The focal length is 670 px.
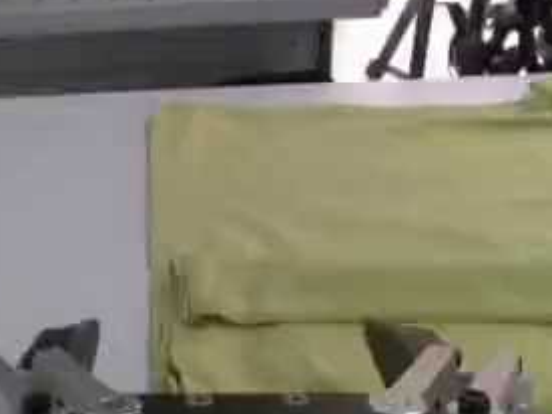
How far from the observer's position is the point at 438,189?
0.377m

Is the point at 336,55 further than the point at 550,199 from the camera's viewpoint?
Yes

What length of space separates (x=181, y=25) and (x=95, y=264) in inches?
29.29

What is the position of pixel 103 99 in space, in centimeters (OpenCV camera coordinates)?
(-12.7, -7.8, 47.0)

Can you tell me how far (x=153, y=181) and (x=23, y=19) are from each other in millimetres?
683

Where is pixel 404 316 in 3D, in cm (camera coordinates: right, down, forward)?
(5.2, 4.5, 28.5)

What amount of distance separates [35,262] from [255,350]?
11.6 centimetres

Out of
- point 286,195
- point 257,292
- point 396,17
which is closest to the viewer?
point 257,292

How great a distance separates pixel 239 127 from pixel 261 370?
0.214 metres

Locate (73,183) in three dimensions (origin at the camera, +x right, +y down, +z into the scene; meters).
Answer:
(-0.115, -0.013, 0.365)

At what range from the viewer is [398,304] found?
290 mm

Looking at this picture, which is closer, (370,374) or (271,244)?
(370,374)

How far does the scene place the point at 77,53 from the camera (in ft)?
4.153

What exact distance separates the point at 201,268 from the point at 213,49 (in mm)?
1092

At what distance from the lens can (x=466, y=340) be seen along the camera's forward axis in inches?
10.82

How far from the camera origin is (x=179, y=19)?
97.7 cm

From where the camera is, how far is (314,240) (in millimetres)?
329

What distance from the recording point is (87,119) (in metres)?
0.441

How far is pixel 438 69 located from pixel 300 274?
115.9 centimetres

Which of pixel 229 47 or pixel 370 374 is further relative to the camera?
pixel 229 47

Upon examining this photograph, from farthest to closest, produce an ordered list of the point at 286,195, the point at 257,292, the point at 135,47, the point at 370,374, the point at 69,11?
the point at 135,47 → the point at 69,11 → the point at 286,195 → the point at 257,292 → the point at 370,374

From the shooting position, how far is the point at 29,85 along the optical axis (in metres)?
1.269

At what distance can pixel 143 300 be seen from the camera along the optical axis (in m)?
0.284
